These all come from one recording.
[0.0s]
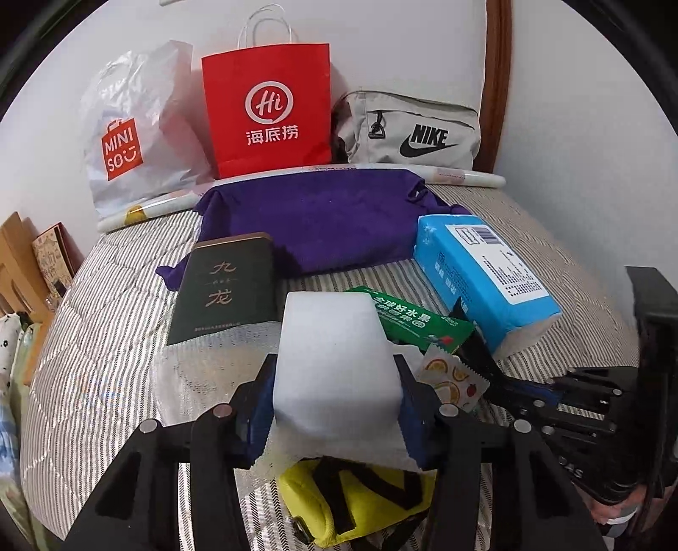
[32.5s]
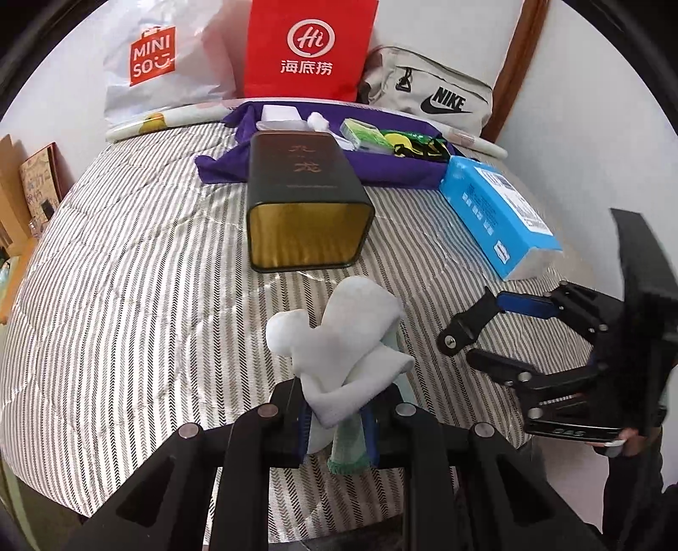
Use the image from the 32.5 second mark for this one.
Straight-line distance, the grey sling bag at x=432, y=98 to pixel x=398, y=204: 37.1 cm.
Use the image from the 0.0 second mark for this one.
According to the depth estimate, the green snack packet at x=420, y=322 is 19.8 cm from the camera.
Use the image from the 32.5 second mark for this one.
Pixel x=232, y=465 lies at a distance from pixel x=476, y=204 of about 30.4 cm.
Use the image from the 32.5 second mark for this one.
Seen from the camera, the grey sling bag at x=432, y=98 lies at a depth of 40.7 cm.
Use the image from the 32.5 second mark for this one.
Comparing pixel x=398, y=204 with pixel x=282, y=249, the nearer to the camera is pixel x=282, y=249.
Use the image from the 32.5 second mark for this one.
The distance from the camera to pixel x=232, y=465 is 5.2 cm.
